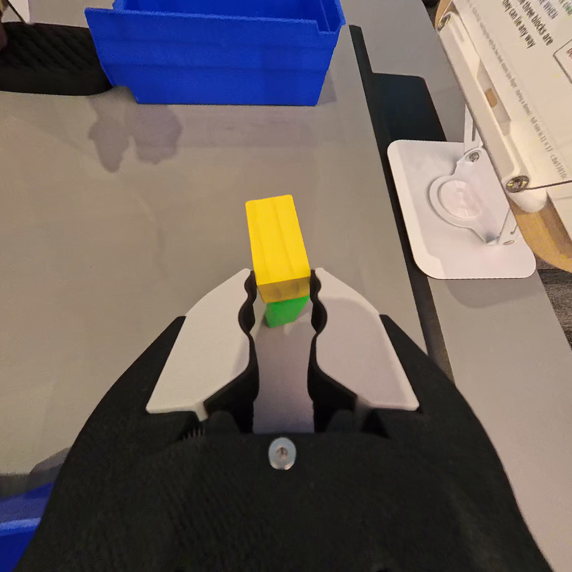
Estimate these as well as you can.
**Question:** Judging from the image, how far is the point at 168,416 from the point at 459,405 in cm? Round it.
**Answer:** 8 centimetres

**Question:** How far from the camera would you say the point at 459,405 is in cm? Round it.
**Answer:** 6 centimetres

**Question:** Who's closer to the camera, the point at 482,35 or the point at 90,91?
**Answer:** The point at 482,35

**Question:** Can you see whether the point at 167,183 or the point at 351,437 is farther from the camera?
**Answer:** The point at 167,183

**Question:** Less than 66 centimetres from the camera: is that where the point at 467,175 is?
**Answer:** Yes

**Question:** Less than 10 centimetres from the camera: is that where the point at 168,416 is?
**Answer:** Yes

